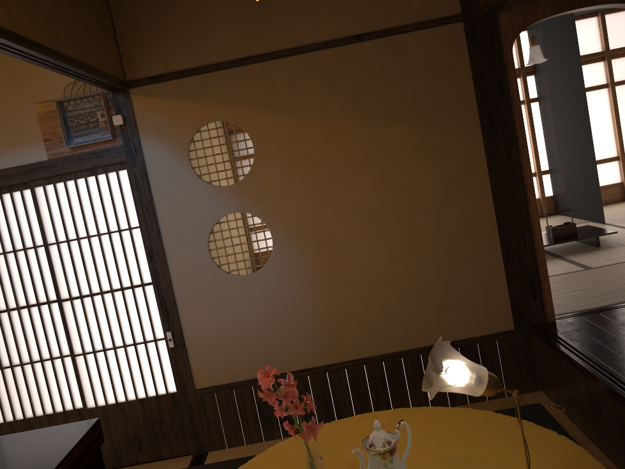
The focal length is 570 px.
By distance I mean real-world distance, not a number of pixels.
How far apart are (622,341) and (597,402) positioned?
500 millimetres

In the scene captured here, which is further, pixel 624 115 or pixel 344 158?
pixel 624 115

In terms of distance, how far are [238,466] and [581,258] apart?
356 cm

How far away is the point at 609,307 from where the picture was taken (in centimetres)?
377

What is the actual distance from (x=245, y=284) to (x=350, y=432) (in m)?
1.65

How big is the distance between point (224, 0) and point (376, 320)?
88.7 inches

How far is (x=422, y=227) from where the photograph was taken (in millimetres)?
3648

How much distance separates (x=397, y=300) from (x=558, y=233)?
2814mm

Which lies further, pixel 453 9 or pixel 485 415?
pixel 453 9

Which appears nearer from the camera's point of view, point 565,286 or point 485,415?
point 485,415

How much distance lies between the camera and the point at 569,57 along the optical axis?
6.53 m

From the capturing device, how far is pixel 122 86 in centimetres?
346

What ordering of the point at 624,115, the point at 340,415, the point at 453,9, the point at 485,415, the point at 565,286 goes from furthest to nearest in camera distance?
the point at 624,115 → the point at 565,286 → the point at 340,415 → the point at 453,9 → the point at 485,415

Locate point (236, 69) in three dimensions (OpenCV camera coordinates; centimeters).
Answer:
(-48, -104, 354)

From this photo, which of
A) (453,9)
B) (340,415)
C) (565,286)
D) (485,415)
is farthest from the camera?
(565,286)

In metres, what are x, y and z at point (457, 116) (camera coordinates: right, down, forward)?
(0.92, -0.75, 3.56)

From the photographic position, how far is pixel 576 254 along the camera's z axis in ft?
17.7

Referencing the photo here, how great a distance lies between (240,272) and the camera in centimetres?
687

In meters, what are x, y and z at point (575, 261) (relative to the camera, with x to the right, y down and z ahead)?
(2.37, 0.25, 5.11)

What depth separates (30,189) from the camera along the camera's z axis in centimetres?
366

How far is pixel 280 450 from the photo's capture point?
2.20 m

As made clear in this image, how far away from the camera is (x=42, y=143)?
11.8ft

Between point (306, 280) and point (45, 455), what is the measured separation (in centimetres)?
203
